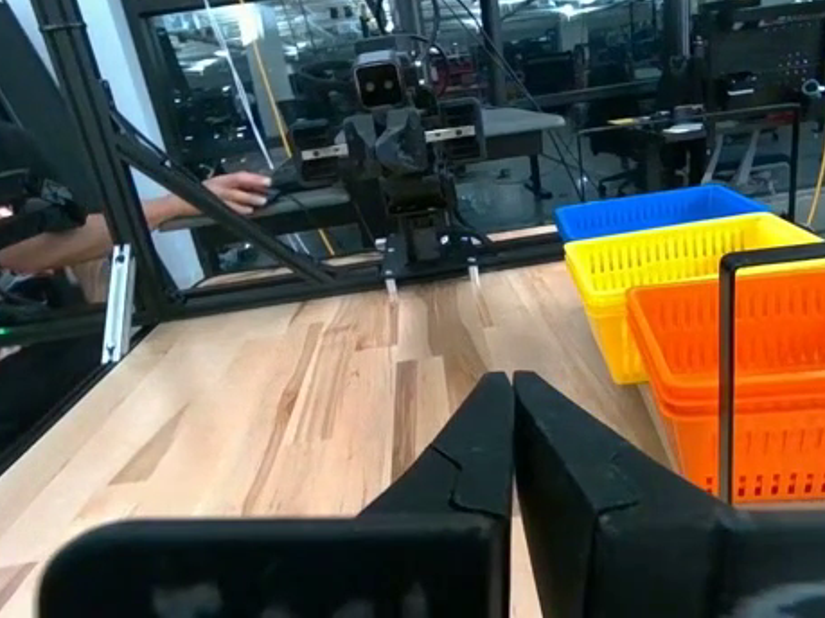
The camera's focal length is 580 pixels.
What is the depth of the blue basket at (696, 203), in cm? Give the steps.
Real span ≈ 16.2 cm
Opposite edges: (557, 225), (745, 196)
Span in pixels = √((745 − 557)² + (225 − 196)²) = 190 px
Distance from the camera = focal length × real span ÷ span in pixels = 580 × 16.2 ÷ 190 = 49.5 cm
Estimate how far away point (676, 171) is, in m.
2.729
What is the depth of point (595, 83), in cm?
358.7
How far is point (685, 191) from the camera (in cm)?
54.1
